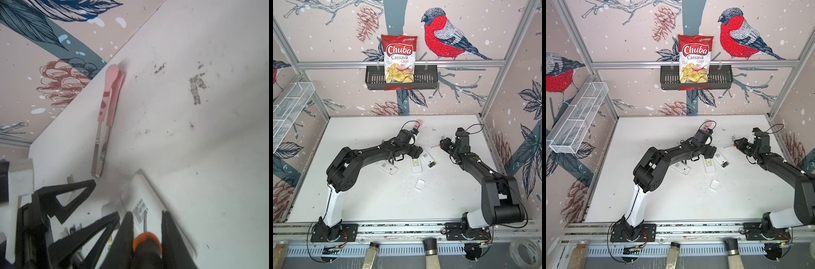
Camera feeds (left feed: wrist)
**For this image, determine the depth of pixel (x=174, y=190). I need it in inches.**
About 8.3 in

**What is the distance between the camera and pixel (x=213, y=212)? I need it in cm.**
About 16.9 cm

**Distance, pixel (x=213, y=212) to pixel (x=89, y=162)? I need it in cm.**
About 29.5 cm

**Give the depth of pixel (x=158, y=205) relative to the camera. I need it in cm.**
About 20.7 cm

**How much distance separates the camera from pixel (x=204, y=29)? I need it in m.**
About 0.228 m

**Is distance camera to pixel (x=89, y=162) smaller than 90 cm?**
Yes

